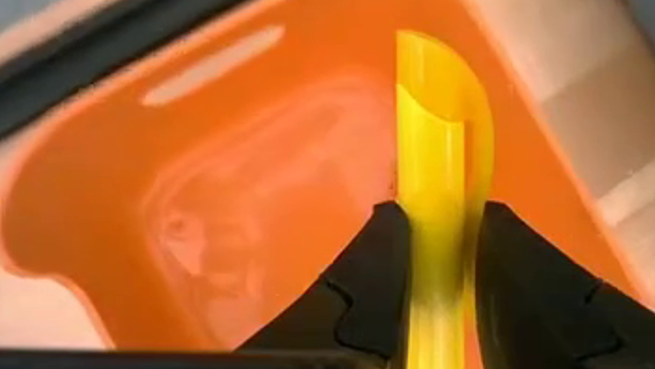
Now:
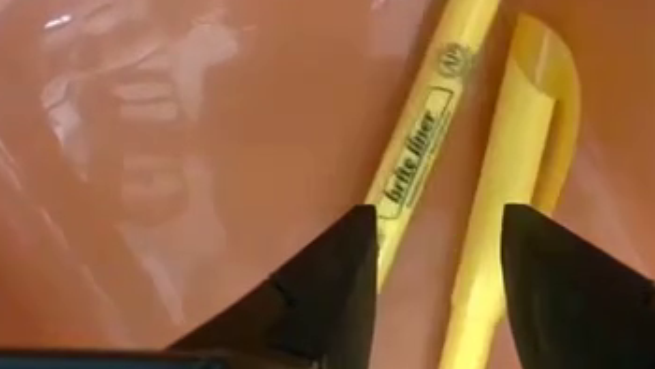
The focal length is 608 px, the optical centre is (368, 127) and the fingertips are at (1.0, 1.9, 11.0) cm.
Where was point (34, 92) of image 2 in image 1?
[185, 231]
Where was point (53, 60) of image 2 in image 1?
[195, 215]
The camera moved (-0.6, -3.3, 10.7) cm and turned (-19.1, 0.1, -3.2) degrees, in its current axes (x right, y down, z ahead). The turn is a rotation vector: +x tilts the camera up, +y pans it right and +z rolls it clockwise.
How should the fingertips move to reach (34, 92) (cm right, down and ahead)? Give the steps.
In image 1: (185, 231)
Lens distortion: small
Without the rotation = (185, 231) rotated by (19.1, -0.1, 3.2) degrees = (184, 16)
Disparity in x = 184 - 34 = 150 px
Pixels from centre = 184 - 368 = -184 px
Depth = (focal length * move right - pixels from centre * move ahead) / disparity = (608 * (-0.6) - (-184) * 10.7) / 150 = (-364.8 - (-1968.8)) / 150 = 1604 / 150 = 10.7 cm
Right of the camera = (x - centre x) * depth / focal length = (34 - 368) * 10.7 / 608 = -5.9 cm
Down from the camera = (y - centre y) * depth / focal length = (92 - 127) * 10.7 / 608 = -0.6 cm
Offset = (right, down, depth) - fingertips = (-5.9, -0.6, 10.7) - (1.0, 1.9, 11.0) = (-6.9, -2.5, -0.3) cm
Is that point where the fingertips would close? no
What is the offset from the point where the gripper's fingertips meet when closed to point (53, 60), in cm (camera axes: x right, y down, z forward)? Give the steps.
In image 1: (195, 215)
Lens distortion: small
Without the rotation = (195, 215) rotated by (19.1, -0.1, 3.2) degrees = (193, 0)
Disparity in x = 193 - 53 = 140 px
Pixels from centre = 193 - 368 = -175 px
Depth = (focal length * move right - pixels from centre * move ahead) / disparity = (608 * (-0.6) - (-175) * 10.7) / 140 = (-364.8 - (-1872.5)) / 140 = 1507.7 / 140 = 10.8 cm
Right of the camera = (x - centre x) * depth / focal length = (53 - 368) * 10.8 / 608 = -5.6 cm
Down from the camera = (y - centre y) * depth / focal length = (60 - 127) * 10.8 / 608 = -1.2 cm
Offset = (right, down, depth) - fingertips = (-5.6, -1.2, 10.8) - (1.0, 1.9, 11.0) = (-6.6, -3.1, -0.2) cm
Is that point where the fingertips would close? no
